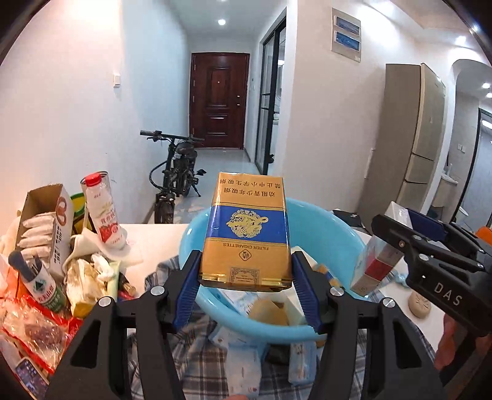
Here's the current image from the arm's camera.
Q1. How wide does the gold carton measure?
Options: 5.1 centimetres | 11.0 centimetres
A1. 5.1 centimetres

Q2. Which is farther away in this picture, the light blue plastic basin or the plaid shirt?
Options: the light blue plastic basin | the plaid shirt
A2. the light blue plastic basin

